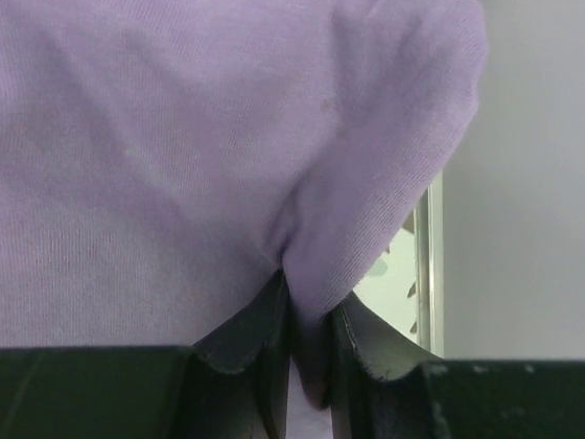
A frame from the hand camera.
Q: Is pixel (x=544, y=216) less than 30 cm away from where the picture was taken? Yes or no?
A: yes
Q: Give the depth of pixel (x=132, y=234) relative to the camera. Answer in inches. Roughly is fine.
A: 5 in
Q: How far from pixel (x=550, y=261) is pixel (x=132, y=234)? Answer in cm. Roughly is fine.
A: 17 cm
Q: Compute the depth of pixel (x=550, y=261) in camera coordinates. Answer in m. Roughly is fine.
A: 0.17 m
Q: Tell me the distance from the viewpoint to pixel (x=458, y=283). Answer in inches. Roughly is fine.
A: 9 in
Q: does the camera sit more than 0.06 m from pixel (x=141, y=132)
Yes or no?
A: yes
